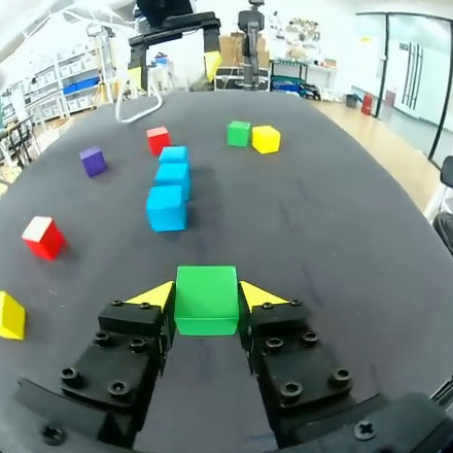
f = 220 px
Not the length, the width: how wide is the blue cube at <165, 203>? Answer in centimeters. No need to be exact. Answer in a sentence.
That'd be about 3 centimeters.

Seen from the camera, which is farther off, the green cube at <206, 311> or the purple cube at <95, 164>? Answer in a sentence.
I think the purple cube.

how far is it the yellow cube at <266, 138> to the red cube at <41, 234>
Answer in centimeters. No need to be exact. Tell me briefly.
approx 29 centimeters

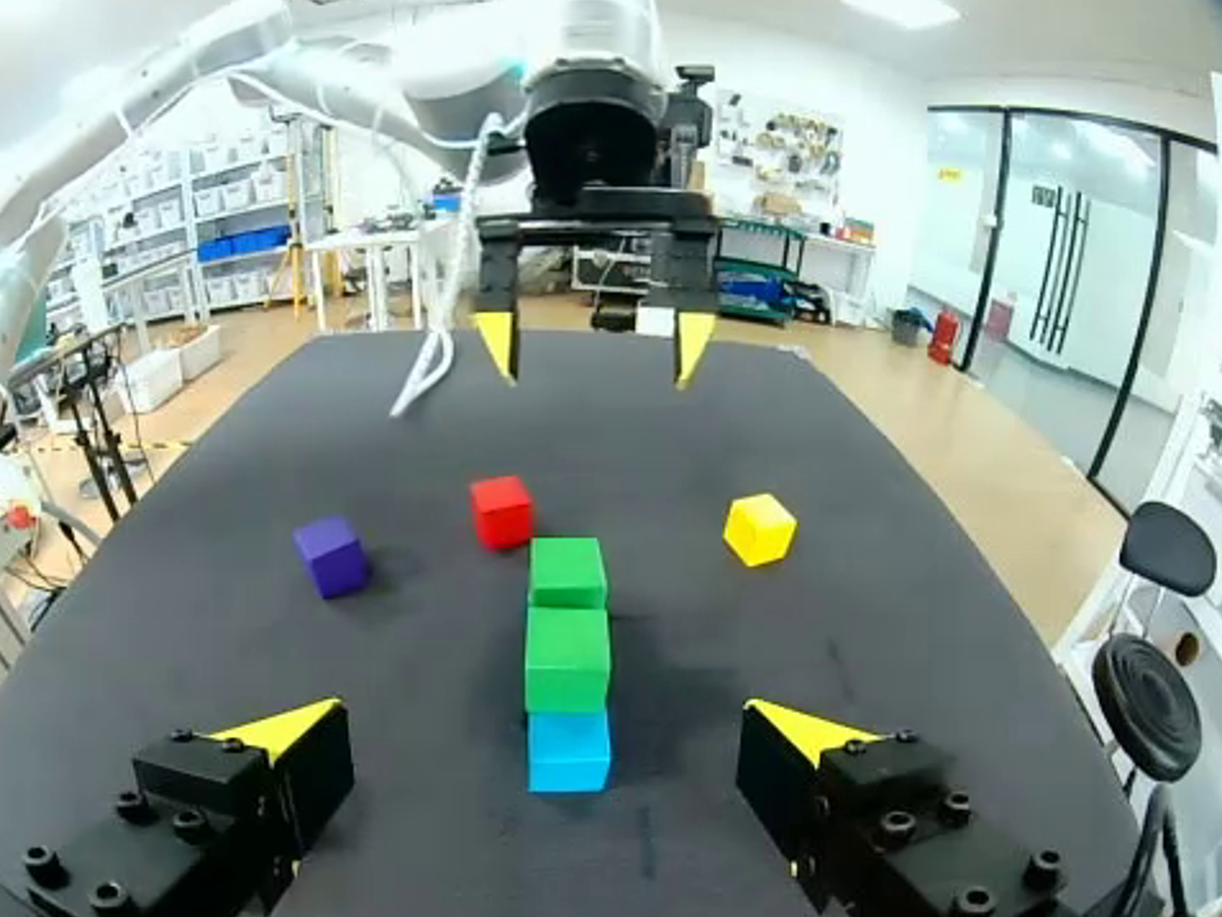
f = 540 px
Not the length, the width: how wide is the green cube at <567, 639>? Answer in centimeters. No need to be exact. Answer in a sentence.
That'd be about 3 centimeters.

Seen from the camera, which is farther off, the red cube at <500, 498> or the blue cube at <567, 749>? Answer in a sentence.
I think the red cube.

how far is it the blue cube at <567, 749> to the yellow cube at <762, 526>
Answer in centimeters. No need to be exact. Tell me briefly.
approx 18 centimeters

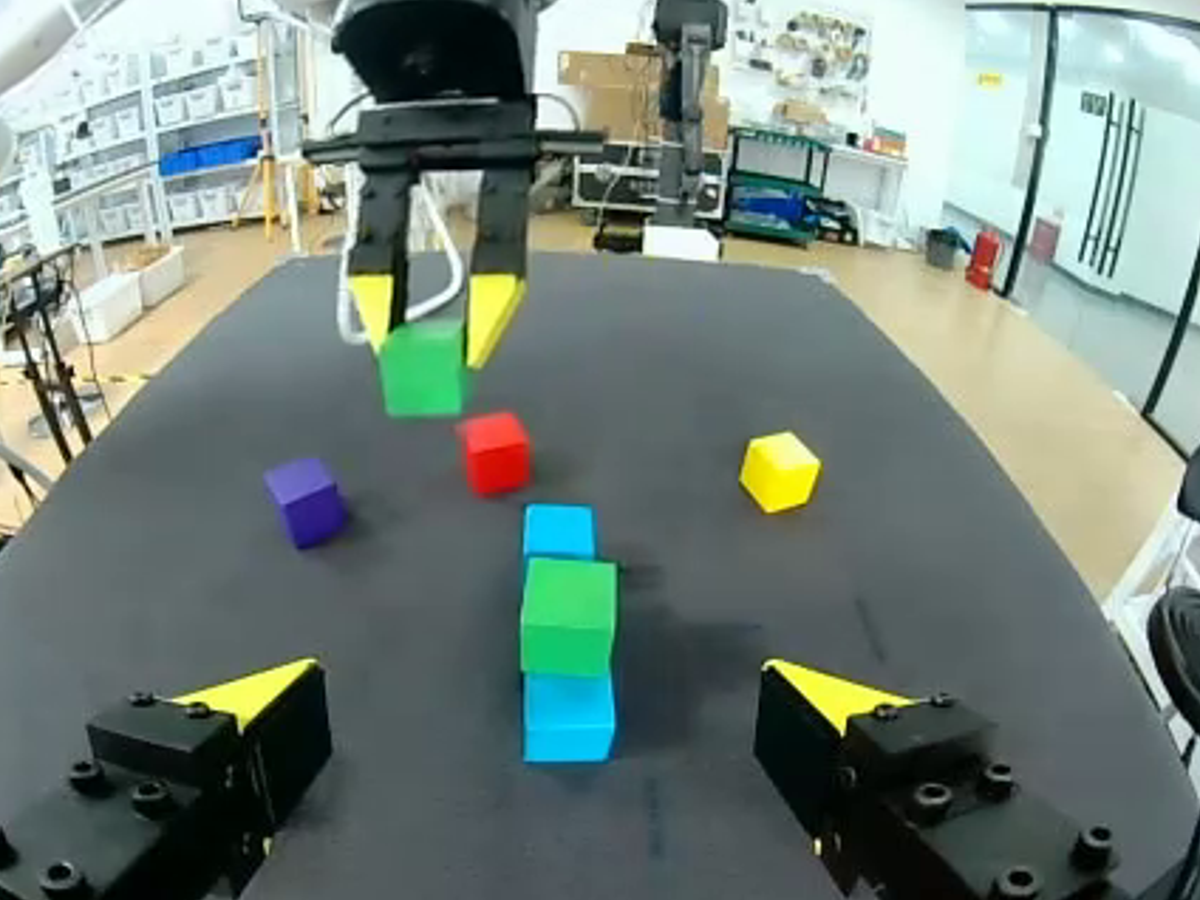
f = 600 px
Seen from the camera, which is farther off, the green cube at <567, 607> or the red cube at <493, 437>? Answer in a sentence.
I think the red cube.

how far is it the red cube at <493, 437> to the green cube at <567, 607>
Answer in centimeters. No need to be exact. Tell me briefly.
approx 15 centimeters

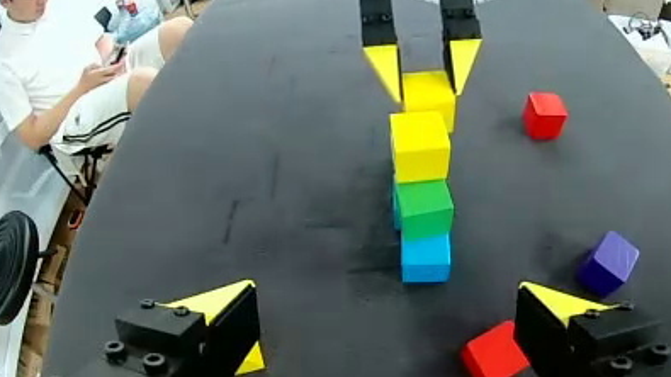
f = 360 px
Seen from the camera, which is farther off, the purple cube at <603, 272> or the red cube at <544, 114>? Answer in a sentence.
I think the red cube.

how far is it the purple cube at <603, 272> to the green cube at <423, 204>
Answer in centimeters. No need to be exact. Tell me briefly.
approx 13 centimeters

